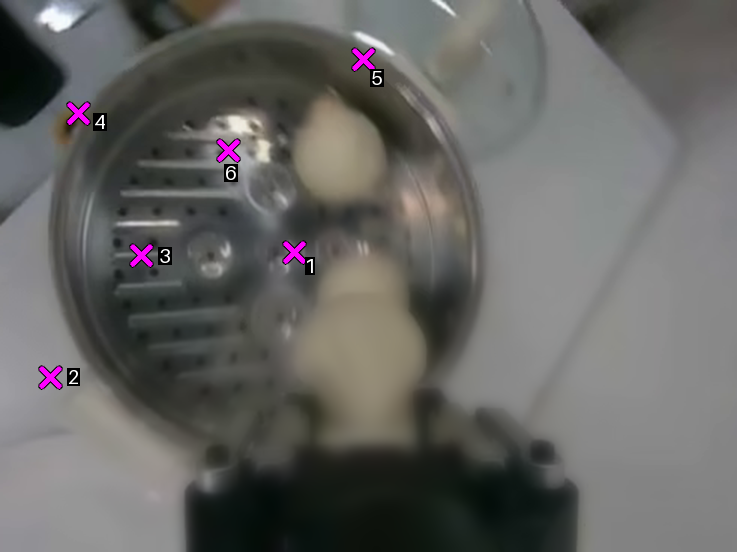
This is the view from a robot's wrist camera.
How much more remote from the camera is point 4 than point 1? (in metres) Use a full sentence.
Point 4 sits deeper in the scene than point 1, by 0.534 m.
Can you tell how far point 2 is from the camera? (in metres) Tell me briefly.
The camera's distance to point 2 comes out to 0.454 m.
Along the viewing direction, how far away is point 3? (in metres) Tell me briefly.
The z-distance from the camera to point 3 is 0.361 m.
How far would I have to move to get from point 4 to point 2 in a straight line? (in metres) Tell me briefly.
distance from point 4 to point 2 is roughly 0.688 m
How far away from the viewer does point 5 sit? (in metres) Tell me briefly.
The camera's distance to point 5 comes out to 0.363 m.
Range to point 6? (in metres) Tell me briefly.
The distance between the lens and point 6 is 0.392 m.
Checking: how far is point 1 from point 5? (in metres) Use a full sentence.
In the real scene, point 1 and point 5 are separated by 0.155 m, point to point.
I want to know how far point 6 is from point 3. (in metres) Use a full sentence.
Taking depth into account, point 6 and point 3 are 0.108 m apart.
